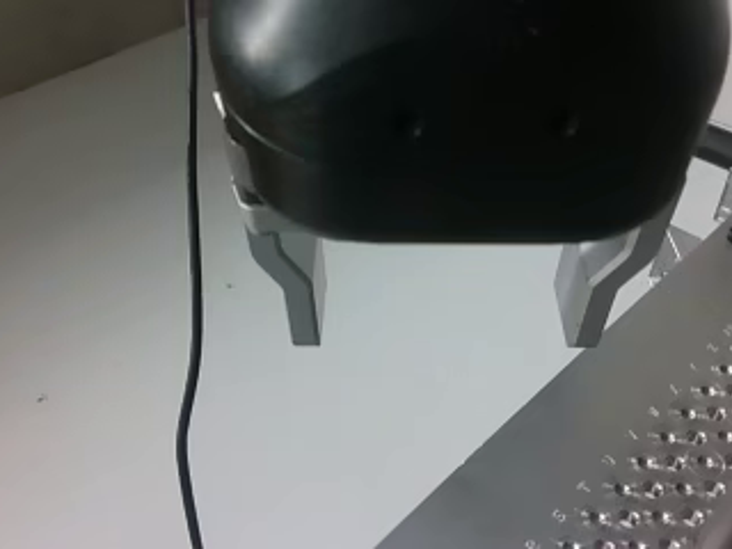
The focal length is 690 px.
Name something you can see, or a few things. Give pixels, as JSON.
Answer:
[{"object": "thin black wire", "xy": [191, 378]}]

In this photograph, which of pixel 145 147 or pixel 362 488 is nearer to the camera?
pixel 362 488

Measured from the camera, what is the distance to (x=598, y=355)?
37.8 cm

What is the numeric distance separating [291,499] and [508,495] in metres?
0.10

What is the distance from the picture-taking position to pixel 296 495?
337mm

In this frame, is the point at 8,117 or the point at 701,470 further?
the point at 8,117

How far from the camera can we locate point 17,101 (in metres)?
0.76

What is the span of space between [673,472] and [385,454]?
13.8 cm

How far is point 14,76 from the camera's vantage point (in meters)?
0.78

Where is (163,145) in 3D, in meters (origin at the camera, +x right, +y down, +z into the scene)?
(-0.192, -0.123, 0.676)

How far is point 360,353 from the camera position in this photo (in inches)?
15.89

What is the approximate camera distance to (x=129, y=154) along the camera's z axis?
668 mm

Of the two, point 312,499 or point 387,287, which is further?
point 387,287

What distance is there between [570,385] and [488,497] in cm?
8.2

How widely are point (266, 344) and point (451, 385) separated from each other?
114 mm

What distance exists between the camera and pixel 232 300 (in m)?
0.45

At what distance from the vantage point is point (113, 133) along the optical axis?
2.290 ft

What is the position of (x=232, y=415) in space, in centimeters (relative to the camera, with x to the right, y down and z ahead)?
(-7.3, 7.7, 38.0)
